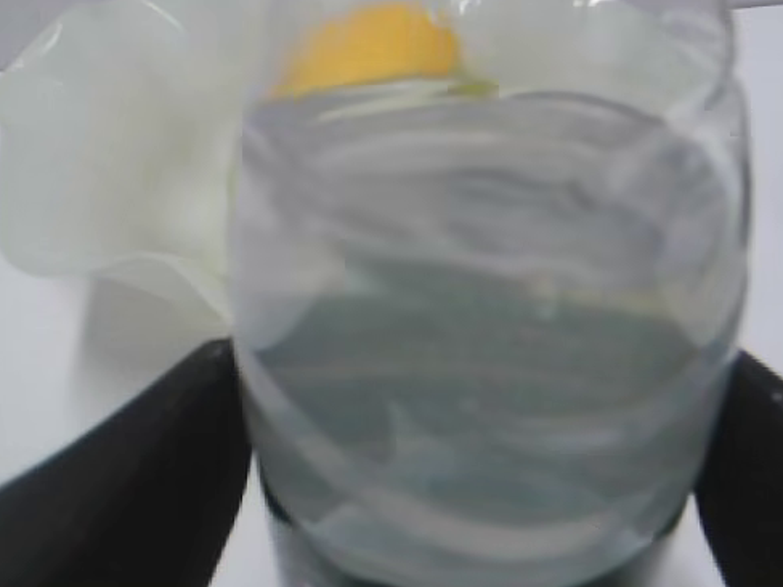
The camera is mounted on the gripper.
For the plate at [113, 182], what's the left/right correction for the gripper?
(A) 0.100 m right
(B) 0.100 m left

(B) 0.100 m left

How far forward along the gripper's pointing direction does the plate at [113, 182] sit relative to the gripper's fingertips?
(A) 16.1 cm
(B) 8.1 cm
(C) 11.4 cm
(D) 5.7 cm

(C) 11.4 cm

